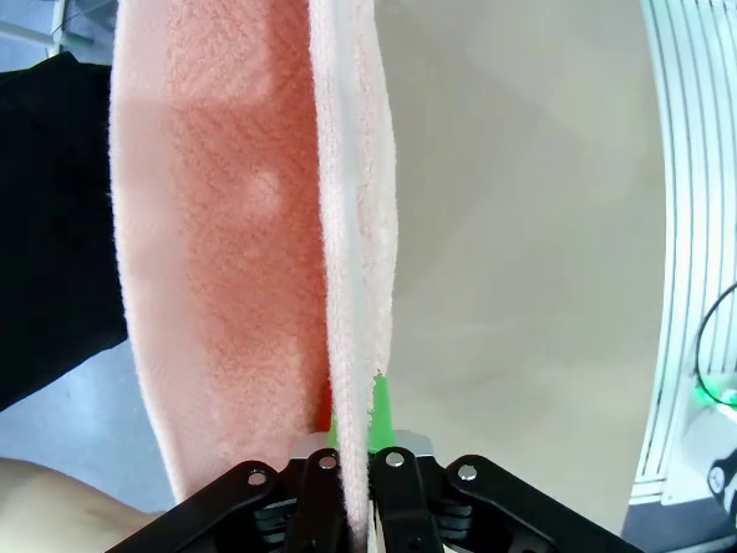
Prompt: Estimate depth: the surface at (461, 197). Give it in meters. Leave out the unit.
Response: 0.448

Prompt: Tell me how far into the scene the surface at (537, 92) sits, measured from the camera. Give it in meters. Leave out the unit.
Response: 0.416

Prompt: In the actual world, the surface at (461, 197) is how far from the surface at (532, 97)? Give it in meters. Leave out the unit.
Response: 0.130

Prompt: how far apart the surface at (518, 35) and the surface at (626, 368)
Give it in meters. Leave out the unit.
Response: 0.379

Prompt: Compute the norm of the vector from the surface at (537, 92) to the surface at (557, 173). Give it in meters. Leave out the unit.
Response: 0.086

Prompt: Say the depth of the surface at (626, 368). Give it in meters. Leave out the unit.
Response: 0.444

